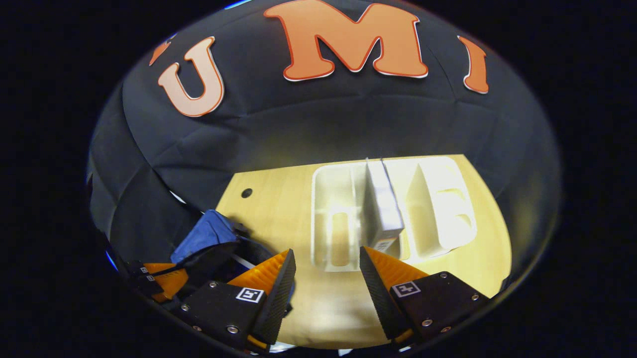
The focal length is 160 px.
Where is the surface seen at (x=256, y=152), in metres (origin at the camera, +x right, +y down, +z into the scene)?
(-0.247, -0.132, 0.566)

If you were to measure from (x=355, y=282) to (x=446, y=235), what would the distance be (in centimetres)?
24.2

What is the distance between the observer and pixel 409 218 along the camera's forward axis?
38.8 centimetres

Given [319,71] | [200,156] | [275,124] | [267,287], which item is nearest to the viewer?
[267,287]

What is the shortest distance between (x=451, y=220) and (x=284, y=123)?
509 millimetres

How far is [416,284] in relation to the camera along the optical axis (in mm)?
60

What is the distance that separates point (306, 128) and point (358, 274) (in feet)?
1.589

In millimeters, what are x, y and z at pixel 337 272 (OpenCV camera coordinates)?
(43, 256, 341)

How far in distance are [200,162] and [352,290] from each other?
78.7 centimetres

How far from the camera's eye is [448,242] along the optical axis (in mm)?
213

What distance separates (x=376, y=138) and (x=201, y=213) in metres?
0.993

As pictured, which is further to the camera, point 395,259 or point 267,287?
point 395,259

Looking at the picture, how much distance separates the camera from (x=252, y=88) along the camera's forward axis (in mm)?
315

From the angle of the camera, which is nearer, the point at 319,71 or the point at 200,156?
the point at 319,71

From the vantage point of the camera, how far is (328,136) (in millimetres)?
493

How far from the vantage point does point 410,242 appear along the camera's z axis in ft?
1.147

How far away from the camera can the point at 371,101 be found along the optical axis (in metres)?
0.347

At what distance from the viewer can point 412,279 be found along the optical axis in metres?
0.074

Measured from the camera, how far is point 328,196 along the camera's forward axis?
1.401ft

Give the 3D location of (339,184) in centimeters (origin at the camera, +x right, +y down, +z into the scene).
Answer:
(4.6, 0.6, 39.7)

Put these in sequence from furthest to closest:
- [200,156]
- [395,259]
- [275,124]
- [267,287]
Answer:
[200,156]
[275,124]
[395,259]
[267,287]

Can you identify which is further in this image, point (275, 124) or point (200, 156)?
point (200, 156)

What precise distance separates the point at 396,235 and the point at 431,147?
0.489m
